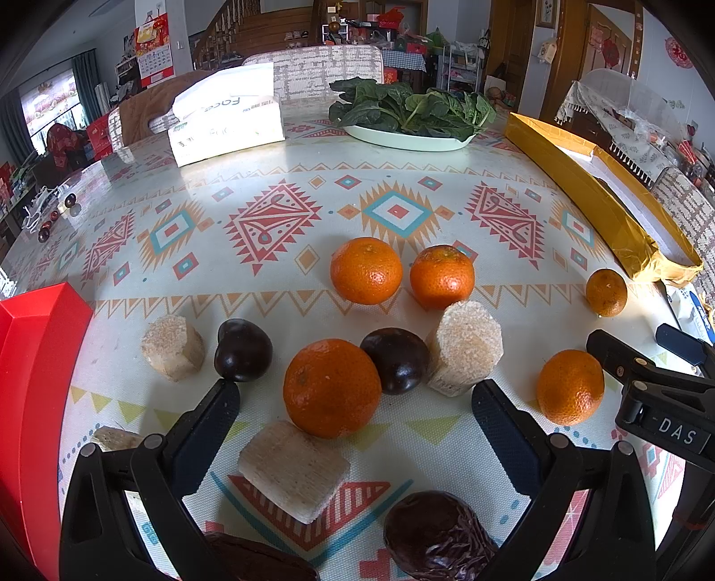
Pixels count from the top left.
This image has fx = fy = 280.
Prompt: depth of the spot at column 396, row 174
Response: The depth of the spot at column 396, row 174 is 222 mm.

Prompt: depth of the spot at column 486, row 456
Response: The depth of the spot at column 486, row 456 is 94 mm.

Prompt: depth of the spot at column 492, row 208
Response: The depth of the spot at column 492, row 208 is 197 mm.

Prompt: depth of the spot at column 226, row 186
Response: The depth of the spot at column 226, row 186 is 219 mm.

